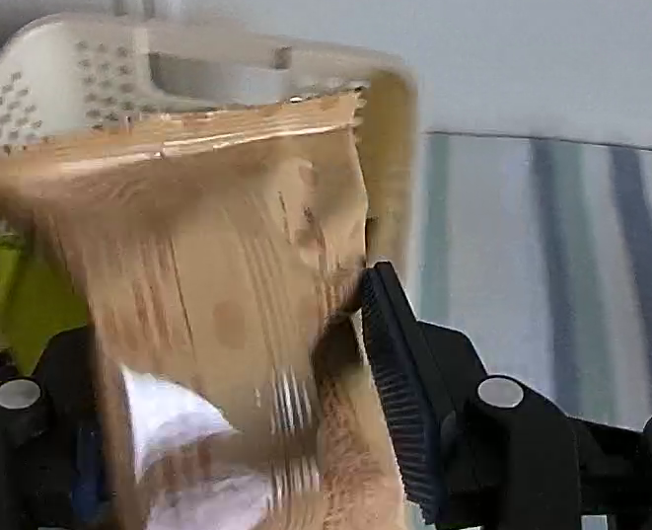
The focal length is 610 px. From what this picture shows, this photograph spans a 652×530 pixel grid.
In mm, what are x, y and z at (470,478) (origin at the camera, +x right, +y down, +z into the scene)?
(19, 28, 73)

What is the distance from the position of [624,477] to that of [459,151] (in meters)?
0.324

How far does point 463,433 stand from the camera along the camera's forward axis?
79mm

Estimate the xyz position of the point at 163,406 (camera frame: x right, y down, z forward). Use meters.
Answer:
(-0.024, 0.022, 0.089)

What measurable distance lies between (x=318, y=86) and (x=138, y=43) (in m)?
0.087

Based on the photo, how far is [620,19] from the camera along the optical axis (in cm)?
31.1

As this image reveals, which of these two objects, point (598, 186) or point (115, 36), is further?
point (598, 186)

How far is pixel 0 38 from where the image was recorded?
1.002 ft

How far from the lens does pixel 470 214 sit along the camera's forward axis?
0.353 metres

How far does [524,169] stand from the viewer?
1.234ft

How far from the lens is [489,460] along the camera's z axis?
0.247 feet

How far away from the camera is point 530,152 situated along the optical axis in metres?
0.384

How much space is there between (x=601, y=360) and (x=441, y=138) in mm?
172

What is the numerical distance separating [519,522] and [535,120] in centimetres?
35.8

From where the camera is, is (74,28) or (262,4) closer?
(74,28)

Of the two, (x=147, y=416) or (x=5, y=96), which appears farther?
(x=5, y=96)

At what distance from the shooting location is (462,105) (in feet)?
1.192
